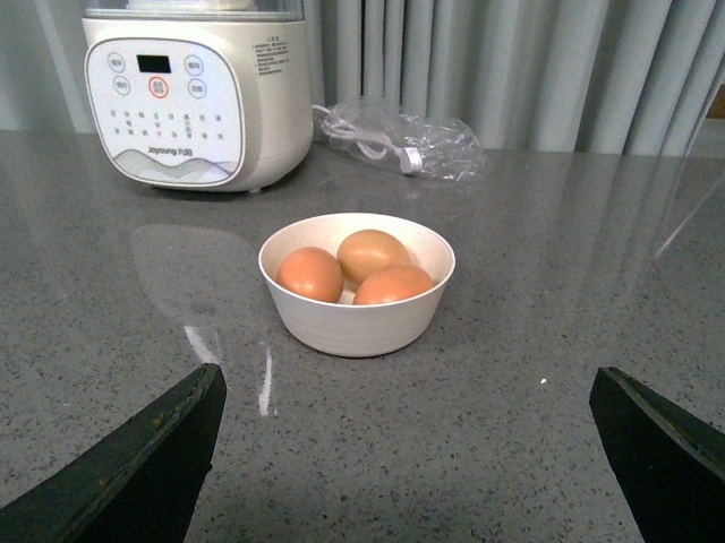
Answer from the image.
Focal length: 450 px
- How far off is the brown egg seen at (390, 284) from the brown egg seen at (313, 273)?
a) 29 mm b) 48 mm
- b) 48 mm
